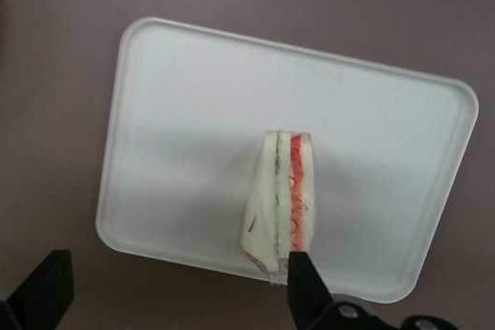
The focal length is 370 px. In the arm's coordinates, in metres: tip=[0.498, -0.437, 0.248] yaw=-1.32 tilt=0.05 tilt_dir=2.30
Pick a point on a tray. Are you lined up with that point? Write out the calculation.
Tray: at (200, 93)
Where the gripper would land: (207, 144)
Error right in the image: about -0.006 m
Error up in the image: about 0.056 m
Image right, in the arm's axes = (cos(yaw), sin(yaw)) = (cos(-1.32), sin(-1.32)) = (0.248, -0.969)
Image up, in the arm's axes = (-sin(yaw), cos(yaw)) = (0.969, 0.248)
Move = error right * image right + error up * image up = -0.006 * (0.248, -0.969) + 0.056 * (0.969, 0.248) = (0.053, 0.020) m
Goal = tip + move = (0.498, -0.437) + (0.053, 0.020) = (0.551, -0.417) m
Distance to move = sqrt(0.053^2 + 0.020^2) = 0.057 m
Lined up (within 0.02 m)? 0.057 >= 0.02, so no
